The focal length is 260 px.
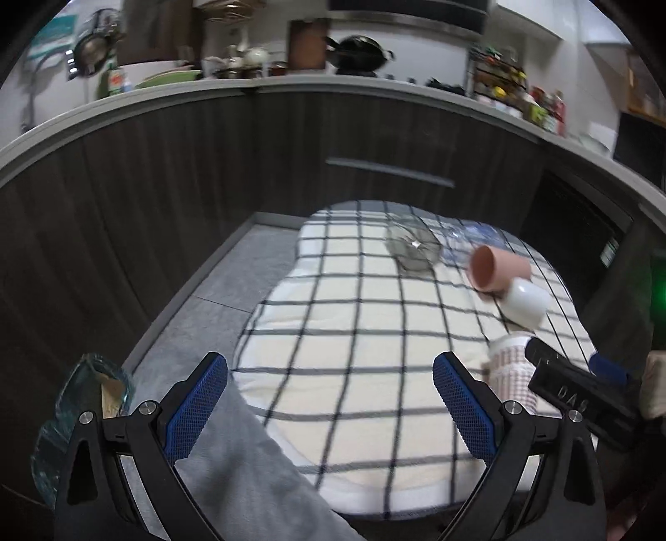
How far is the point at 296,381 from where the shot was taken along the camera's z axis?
0.242 metres

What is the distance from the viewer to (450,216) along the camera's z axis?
108.5 centimetres

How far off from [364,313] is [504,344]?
6.90 inches

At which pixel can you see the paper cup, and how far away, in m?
(510, 371), 0.196 m

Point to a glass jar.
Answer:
(412, 250)

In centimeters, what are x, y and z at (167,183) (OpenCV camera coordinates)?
(-52.7, -32.2, 66.4)

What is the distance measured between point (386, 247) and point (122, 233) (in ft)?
2.280

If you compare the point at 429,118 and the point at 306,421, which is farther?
the point at 429,118

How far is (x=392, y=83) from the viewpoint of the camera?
2.480 ft

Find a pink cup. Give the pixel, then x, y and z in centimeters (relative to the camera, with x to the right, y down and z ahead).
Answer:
(495, 269), at (24.4, -2.0, 31.7)

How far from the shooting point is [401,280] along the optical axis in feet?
1.221

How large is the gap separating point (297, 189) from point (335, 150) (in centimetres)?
28.2

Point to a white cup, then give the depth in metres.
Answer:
(525, 302), 0.280 metres

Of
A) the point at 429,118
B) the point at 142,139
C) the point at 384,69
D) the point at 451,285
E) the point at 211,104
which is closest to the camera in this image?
the point at 451,285

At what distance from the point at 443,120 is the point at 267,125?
786 millimetres

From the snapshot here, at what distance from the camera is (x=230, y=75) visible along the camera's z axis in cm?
112.1

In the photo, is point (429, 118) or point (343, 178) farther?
point (343, 178)

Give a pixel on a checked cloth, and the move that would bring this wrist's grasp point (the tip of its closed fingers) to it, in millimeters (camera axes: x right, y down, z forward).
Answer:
(375, 333), offset (54, 25, 164)

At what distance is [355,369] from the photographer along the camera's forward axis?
0.842 feet

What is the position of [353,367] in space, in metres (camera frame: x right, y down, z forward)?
(0.025, 0.089, 0.259)

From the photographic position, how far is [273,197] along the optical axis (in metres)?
1.267

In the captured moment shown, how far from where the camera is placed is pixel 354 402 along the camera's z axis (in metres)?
0.228
